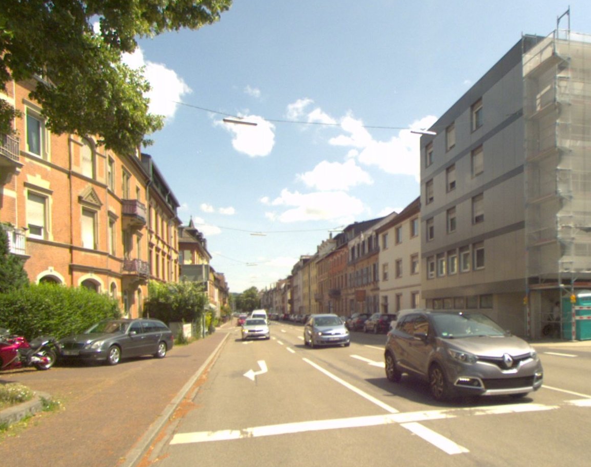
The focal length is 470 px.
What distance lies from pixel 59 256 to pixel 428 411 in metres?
20.0

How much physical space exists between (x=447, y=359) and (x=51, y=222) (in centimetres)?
1921

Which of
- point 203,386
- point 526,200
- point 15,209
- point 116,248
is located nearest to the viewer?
point 203,386

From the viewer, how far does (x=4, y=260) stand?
1479cm

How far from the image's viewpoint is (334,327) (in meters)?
21.1

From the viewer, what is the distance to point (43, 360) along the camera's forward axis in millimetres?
13507

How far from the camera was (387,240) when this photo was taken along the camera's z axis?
4671 centimetres

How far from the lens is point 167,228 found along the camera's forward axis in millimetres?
43490

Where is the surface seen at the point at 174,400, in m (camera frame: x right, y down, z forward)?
(-2.40, 3.35, 9.28)

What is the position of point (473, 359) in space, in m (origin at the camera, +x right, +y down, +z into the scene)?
(3.01, 2.09, 7.37)

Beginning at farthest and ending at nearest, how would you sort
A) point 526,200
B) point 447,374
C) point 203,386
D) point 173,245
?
point 173,245
point 526,200
point 203,386
point 447,374

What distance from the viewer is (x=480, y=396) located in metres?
7.09

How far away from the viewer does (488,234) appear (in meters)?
25.5

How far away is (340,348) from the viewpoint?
2104cm

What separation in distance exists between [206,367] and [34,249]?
9898 millimetres

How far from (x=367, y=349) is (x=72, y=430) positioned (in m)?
14.3

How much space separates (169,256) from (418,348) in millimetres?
37247

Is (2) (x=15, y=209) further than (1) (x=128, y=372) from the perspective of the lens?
Yes

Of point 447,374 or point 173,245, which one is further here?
point 173,245

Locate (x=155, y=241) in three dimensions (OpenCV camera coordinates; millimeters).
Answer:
(-10397, 902, 37539)

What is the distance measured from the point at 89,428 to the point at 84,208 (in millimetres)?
18399

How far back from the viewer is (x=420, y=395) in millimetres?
8015

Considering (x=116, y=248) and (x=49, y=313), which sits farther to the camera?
(x=116, y=248)
